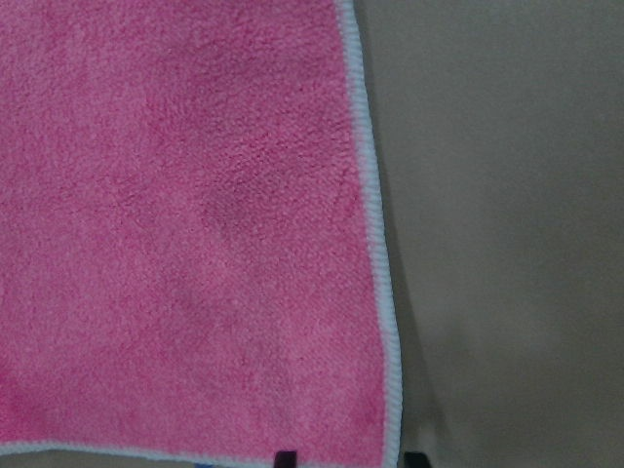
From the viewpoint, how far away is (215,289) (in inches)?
7.22

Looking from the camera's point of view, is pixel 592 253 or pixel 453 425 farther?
pixel 453 425

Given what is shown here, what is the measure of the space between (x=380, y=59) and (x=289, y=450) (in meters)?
0.15

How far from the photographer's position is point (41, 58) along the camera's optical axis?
20.9 cm

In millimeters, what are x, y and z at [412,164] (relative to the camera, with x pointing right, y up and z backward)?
(34, 23, -154)

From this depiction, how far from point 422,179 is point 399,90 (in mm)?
32

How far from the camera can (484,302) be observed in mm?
149

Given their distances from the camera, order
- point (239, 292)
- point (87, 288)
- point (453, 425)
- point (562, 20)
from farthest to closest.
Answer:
point (87, 288) > point (239, 292) > point (453, 425) > point (562, 20)

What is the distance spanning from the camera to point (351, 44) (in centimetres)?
15.6

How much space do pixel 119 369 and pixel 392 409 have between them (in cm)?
12.7

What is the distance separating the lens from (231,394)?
18.5cm

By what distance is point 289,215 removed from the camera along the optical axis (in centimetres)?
16.9

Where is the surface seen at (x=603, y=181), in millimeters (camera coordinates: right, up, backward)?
(87, 15, -134)

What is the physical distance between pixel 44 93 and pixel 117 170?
0.186ft

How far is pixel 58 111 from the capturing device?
208mm

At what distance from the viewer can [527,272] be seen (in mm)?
144

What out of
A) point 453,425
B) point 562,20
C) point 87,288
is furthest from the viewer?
point 87,288

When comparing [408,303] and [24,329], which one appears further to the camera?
[24,329]

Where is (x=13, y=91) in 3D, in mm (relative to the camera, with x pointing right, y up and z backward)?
(-145, 69, -217)

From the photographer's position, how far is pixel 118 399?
209mm

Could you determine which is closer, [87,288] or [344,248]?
[344,248]

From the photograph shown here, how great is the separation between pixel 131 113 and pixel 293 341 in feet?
0.39

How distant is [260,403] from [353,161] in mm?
102
